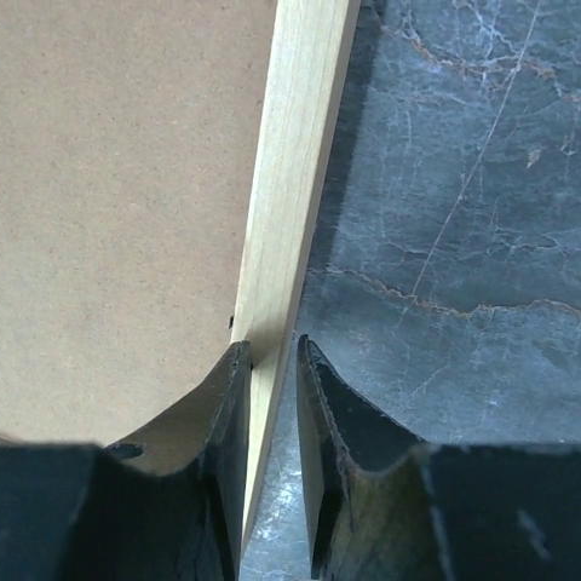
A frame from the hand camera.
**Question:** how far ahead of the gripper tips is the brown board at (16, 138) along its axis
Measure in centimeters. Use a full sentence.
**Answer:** The remaining forward travel before the fingers are even with the brown board at (16, 138) is 5.1 centimeters.

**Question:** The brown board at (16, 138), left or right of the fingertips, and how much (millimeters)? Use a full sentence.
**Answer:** For the fingers to line up with the brown board at (16, 138), the hand should shift 77 millimeters left.

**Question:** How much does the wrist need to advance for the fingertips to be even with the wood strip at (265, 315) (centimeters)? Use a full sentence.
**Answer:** Moving straight along its axis, the tool tip reaches the level of the wood strip at (265, 315) after 0.7 centimeters.

